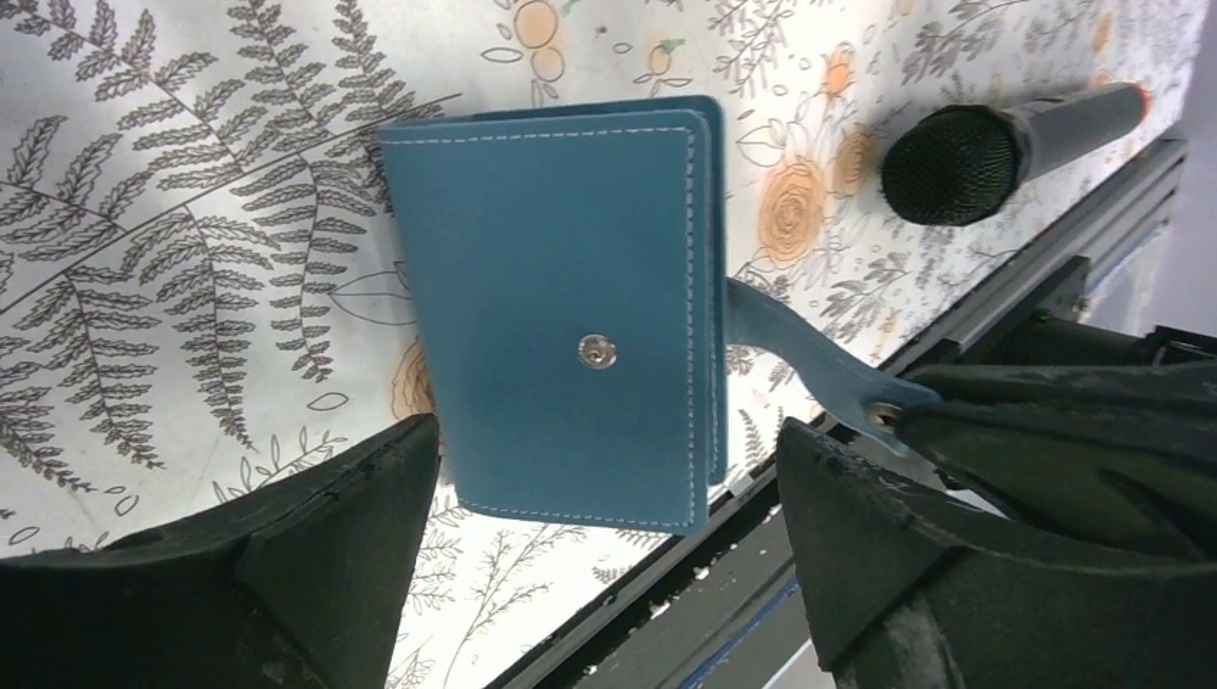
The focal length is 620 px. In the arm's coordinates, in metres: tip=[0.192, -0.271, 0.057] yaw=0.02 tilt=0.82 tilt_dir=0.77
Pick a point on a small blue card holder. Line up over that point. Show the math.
Small blue card holder: at (560, 200)
Spot straight below the gripper: (595, 424)
Error right in the picture ≈ -0.007 m
Error up in the picture ≈ 0.054 m
Picture right, in the arm's axes = (cos(yaw), sin(yaw)) = (cos(0.02), sin(0.02)) = (1.000, 0.020)
Picture up, in the arm's axes = (-sin(yaw), cos(yaw)) = (-0.020, 1.000)
Move = error right · picture right + error up · picture up = -0.007 · (1.000, 0.020) + 0.054 · (-0.020, 1.000) = (-0.008, 0.054) m
Goal = tip + move = (0.192, -0.271) + (-0.008, 0.054) = (0.184, -0.217) m
Distance to move = √((-0.008)² + 0.054²) = 0.055 m
Already lined up (within 0.02 m)? 0.055 ≥ 0.02, so no
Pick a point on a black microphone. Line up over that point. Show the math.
Black microphone: at (973, 150)
Spot straight below the gripper: (595, 424)
Error right in the picture ≈ 0.180 m
Error up in the picture ≈ 0.061 m
Picture right, in the arm's axes = (cos(yaw), sin(yaw)) = (cos(0.02), sin(0.02)) = (1.000, 0.020)
Picture up, in the arm's axes = (-sin(yaw), cos(yaw)) = (-0.020, 1.000)
Move = error right · picture right + error up · picture up = 0.180 · (1.000, 0.020) + 0.061 · (-0.020, 1.000) = (0.179, 0.065) m
Goal = tip + move = (0.192, -0.271) + (0.179, 0.065) = (0.371, -0.206) m
Distance to move = √(0.179² + 0.065²) = 0.190 m
Already lined up (within 0.02 m)? 0.190 ≥ 0.02, so no
